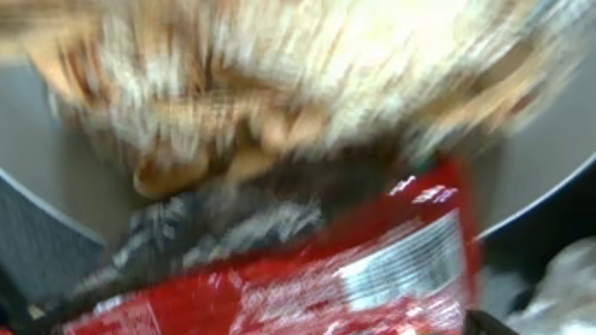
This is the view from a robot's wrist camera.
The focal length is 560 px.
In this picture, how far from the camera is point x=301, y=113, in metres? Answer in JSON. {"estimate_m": 0.135}
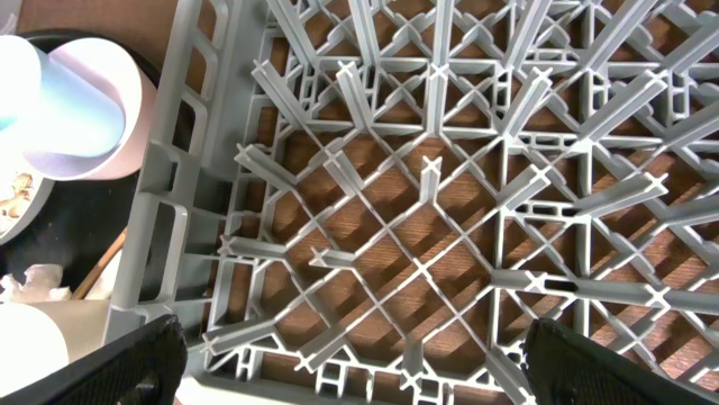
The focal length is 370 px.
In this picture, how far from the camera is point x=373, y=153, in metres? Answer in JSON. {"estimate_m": 0.293}
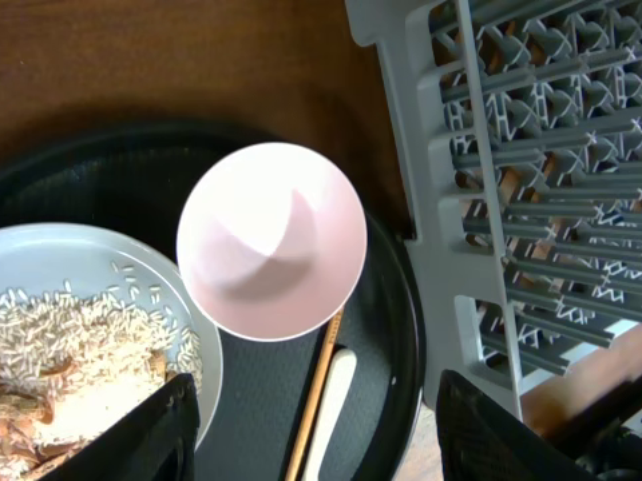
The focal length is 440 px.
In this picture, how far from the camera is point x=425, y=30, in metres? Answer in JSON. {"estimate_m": 0.270}
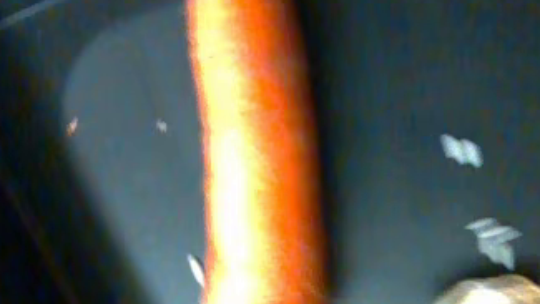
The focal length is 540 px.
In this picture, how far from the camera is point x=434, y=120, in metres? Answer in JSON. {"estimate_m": 0.128}
